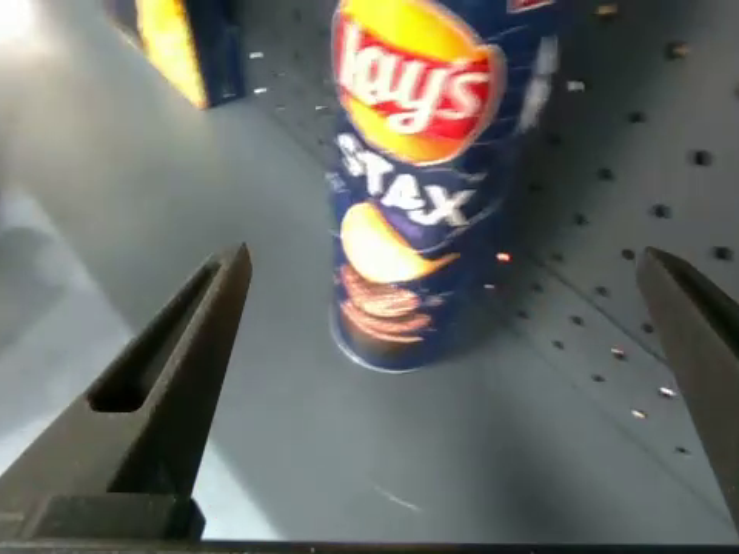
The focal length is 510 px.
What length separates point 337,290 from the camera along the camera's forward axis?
9.36 inches

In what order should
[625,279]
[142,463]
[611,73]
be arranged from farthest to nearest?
[625,279]
[611,73]
[142,463]

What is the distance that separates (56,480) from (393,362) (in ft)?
0.62

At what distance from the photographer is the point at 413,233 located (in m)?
0.17

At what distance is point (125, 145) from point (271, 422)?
9.54 inches

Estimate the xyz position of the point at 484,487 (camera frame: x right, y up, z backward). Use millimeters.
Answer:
(55, -101, -239)

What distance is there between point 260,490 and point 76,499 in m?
0.18

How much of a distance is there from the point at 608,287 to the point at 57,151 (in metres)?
0.37

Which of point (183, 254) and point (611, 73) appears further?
point (183, 254)

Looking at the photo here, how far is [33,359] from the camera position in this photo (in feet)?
0.88

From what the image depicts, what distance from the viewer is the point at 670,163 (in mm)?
191

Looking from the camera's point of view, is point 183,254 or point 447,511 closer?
point 447,511

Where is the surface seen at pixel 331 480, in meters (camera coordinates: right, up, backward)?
(-0.017, -0.095, -0.237)

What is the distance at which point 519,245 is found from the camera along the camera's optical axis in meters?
0.27

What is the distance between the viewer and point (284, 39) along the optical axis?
345mm

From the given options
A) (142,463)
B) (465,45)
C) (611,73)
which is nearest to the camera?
(142,463)

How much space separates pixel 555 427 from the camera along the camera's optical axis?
10.20 inches

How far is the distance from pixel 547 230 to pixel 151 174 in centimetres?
26.7

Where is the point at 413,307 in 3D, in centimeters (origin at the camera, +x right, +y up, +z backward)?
(1.8, -1.3, -20.9)

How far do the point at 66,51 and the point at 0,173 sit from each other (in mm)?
153

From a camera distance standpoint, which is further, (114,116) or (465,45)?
(114,116)

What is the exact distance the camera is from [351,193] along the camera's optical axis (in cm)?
18.6

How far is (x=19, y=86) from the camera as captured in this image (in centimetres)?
40.7
